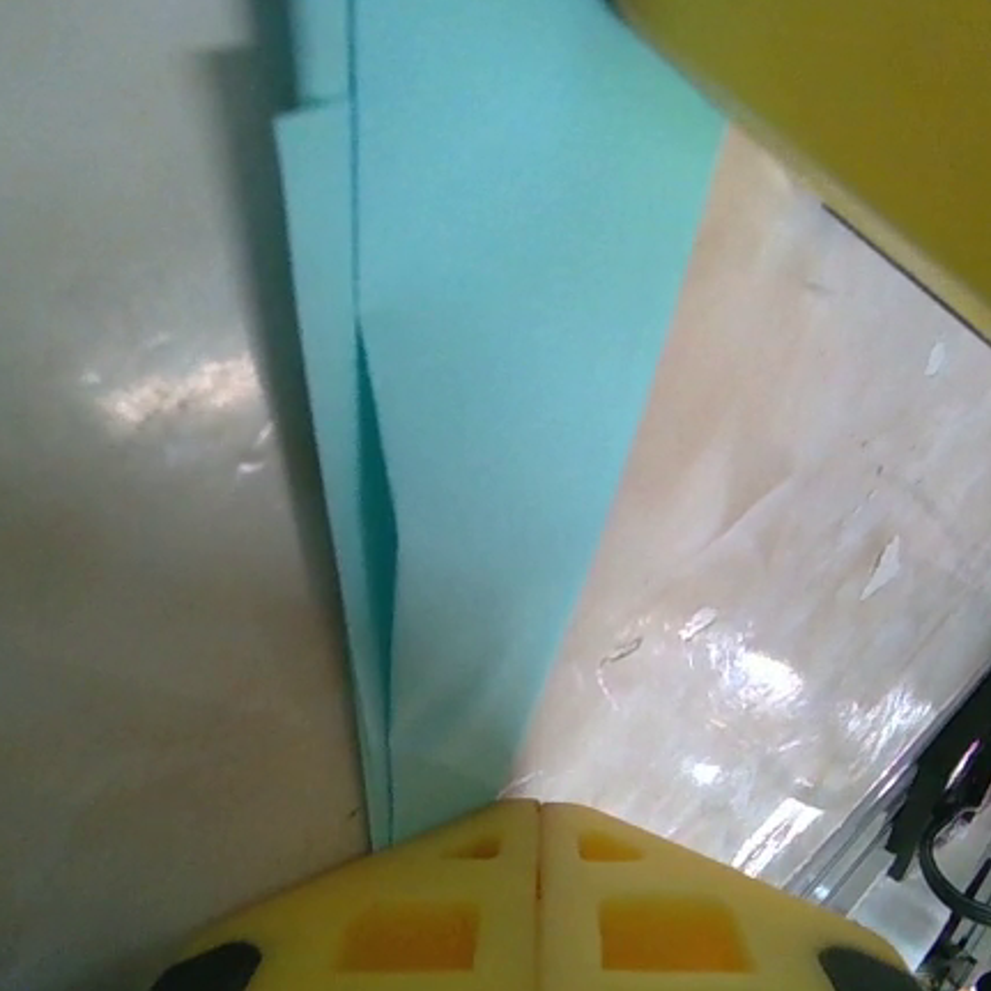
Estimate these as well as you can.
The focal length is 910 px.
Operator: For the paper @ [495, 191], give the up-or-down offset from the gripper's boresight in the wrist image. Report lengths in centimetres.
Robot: Should be 6.6 centimeters up.
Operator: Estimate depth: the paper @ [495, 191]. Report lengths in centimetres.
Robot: 5.4 centimeters or so.
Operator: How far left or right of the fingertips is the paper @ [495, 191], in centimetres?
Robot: 0.3 centimeters to the left, more or less.
